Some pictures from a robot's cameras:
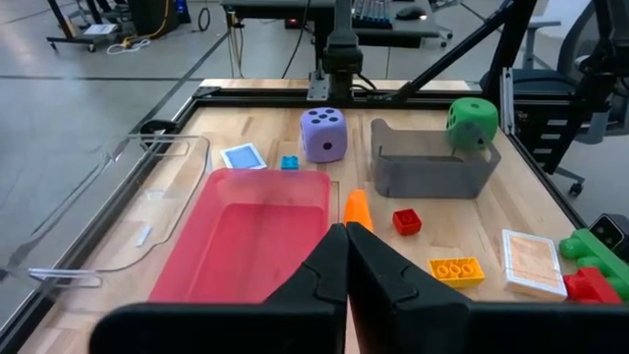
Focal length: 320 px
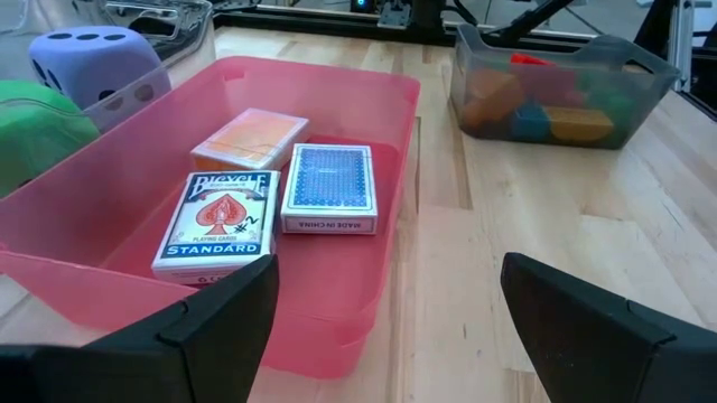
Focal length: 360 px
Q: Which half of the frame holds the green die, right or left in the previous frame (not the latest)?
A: right
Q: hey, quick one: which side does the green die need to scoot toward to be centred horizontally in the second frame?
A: right
